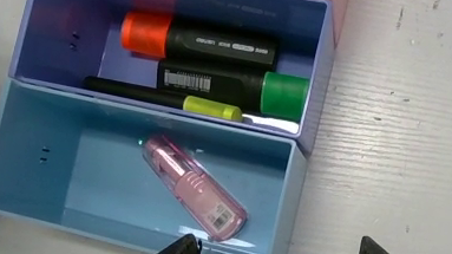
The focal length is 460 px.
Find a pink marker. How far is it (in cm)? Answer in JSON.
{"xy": [192, 187], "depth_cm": 29.7}
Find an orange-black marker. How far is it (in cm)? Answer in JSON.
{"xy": [195, 40], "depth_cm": 29.8}
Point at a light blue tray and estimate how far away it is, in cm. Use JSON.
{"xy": [96, 175], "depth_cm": 31.8}
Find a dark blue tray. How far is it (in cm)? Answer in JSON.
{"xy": [60, 23], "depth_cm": 27.5}
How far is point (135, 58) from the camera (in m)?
0.32
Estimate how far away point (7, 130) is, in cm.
25.6
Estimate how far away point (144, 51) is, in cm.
30.8
